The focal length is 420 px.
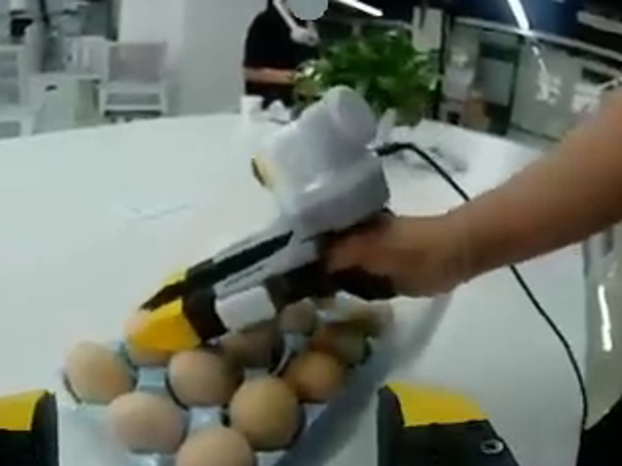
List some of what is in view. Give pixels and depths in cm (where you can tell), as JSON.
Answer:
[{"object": "pale blue egg tray", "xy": [200, 421], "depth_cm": 22.1}, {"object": "black cable", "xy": [441, 170]}, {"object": "potted plant", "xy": [376, 70], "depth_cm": 96.7}]

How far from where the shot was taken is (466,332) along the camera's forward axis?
0.407 meters

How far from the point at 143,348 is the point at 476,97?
6.666 meters

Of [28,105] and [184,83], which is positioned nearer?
[28,105]

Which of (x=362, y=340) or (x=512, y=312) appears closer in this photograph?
(x=362, y=340)

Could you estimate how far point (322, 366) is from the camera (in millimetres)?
260

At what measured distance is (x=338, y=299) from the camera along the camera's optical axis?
37.8cm

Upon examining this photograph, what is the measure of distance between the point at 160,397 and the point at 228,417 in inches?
1.60

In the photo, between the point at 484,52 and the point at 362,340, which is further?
the point at 484,52

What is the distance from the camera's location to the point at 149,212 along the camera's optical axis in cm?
55.5

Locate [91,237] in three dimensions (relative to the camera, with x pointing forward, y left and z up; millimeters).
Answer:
(458, 263, -9)

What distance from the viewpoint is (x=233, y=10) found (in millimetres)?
3397

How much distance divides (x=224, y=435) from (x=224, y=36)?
12.382 feet

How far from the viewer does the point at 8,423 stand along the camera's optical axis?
0.240 ft

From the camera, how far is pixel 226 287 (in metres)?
0.242

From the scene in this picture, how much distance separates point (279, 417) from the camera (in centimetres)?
22.1

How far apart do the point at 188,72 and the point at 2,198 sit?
121.32 inches

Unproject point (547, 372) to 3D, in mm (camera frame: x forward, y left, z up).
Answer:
(355, -244, -139)
